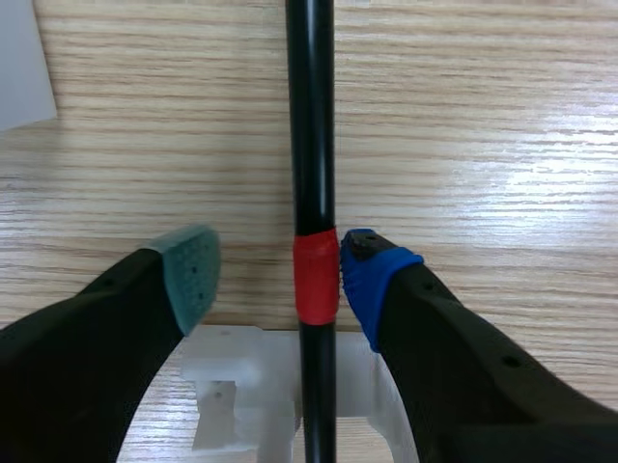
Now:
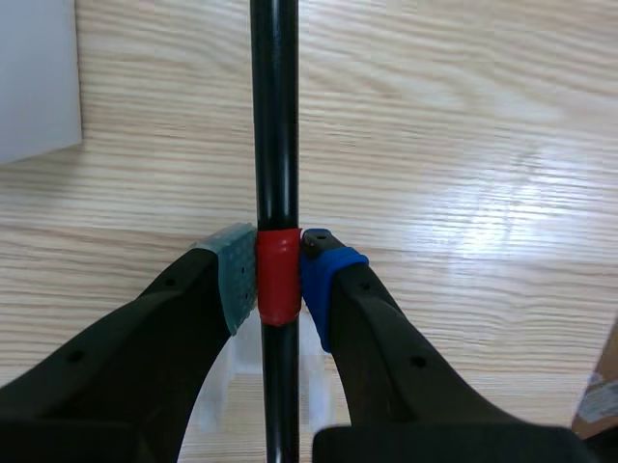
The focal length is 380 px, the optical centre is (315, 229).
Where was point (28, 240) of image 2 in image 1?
[14, 258]
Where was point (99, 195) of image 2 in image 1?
[97, 192]
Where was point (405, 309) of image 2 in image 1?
[534, 329]
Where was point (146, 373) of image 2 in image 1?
on the gripper
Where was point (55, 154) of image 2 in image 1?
[25, 137]
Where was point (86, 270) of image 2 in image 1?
hidden
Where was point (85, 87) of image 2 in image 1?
[48, 25]
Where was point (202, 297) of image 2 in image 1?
on the gripper
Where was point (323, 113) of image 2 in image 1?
[428, 40]
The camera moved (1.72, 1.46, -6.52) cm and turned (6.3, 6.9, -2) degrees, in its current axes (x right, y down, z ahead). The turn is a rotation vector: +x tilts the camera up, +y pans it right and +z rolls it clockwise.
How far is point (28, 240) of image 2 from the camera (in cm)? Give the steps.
Same point in image 1: (14, 258)
Lens distortion: small
With the camera's turn undone = (14, 258) rotated by (-6.3, -6.9, 2) degrees = (-76, 294)
Shift in x = -76 − 28 = -104 px
Pixels from centre = -76 − 315 = -391 px
Depth = (focal length × move right − pixels from centre × move ahead) ÷ shift = (380 × 1.72 − (-391) × (-6.52)) ÷ (-104) = (653.6 − 2549.32) ÷ (-104) = -1895.72 ÷ (-104) = 18.2 cm
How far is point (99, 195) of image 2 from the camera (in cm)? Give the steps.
Same point in image 1: (97, 192)
Lens distortion: small
With the camera's turn undone = (97, 192) rotated by (-6.3, -6.9, 2) degrees = (34, 224)
Shift in x = 34 − 99 = -65 px
Pixels from centre = 34 − 315 = -281 px
Depth = (focal length × move right − pixels from centre × move ahead) ÷ shift = (380 × 1.72 − (-281) × (-6.52)) ÷ (-65) = (653.6 − 1832.12) ÷ (-65) = -1178.52 ÷ (-65) = 18.1 cm
